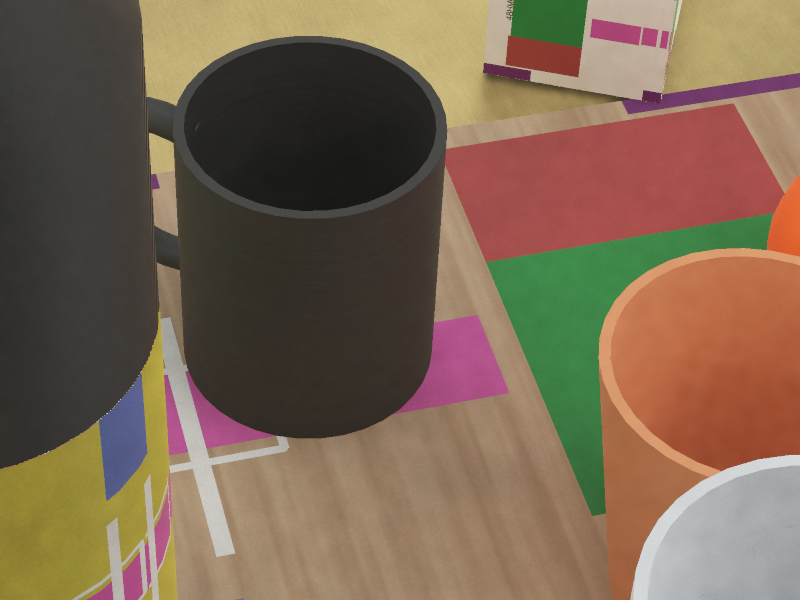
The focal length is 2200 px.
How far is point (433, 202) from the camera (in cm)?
60.5
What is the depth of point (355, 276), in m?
0.597
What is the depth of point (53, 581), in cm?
46.5
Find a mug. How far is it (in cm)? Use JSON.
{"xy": [297, 279], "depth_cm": 59.5}
